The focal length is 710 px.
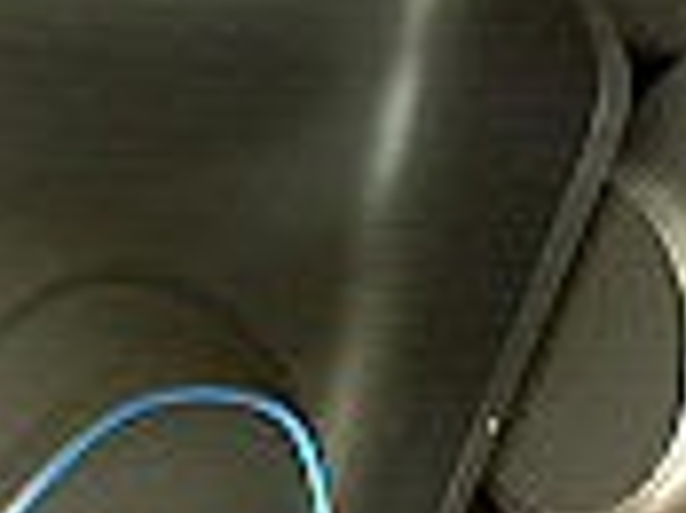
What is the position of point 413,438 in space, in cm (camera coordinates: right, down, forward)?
(2.2, 5.5, 21.1)

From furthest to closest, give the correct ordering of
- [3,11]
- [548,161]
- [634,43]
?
1. [634,43]
2. [548,161]
3. [3,11]

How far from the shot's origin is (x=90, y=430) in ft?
0.50

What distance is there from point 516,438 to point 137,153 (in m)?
0.13

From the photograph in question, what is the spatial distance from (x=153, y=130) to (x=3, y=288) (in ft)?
0.16

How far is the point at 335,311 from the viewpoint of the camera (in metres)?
0.20

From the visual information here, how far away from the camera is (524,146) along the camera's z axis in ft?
0.58

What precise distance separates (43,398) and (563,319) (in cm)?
13.4

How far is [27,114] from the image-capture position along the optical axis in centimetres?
15.2

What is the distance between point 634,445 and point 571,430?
0.02 metres

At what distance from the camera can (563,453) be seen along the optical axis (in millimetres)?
187

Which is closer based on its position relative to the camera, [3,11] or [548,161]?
[3,11]

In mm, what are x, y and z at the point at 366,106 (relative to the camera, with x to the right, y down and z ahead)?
(6, -38, 184)

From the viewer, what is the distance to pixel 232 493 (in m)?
0.20

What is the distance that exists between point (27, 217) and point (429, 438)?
124 mm

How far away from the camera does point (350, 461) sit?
21.8cm

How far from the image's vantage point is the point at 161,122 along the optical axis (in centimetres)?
16.5

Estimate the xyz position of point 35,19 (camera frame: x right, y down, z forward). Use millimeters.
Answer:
(-61, -47, 147)

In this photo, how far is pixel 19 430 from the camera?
17.2cm

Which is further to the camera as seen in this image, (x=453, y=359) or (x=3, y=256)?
(x=453, y=359)

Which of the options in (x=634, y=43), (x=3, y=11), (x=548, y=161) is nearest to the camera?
(x=3, y=11)

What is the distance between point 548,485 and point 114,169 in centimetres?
14.0
